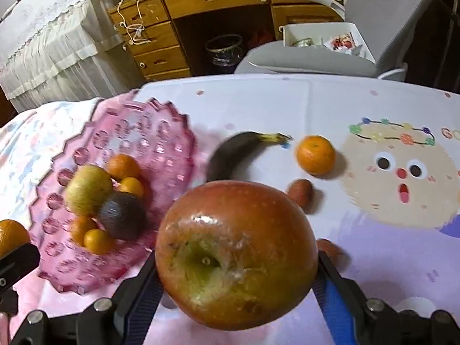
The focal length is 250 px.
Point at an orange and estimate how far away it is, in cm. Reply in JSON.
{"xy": [314, 154], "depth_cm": 26.5}
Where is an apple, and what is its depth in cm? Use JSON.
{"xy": [236, 250], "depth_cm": 8.4}
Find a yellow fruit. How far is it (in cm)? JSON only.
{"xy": [99, 243], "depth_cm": 25.9}
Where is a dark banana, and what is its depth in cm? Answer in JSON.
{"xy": [236, 148], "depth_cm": 30.5}
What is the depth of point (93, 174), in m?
0.289
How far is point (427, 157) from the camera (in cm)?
26.3
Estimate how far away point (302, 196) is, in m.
0.251
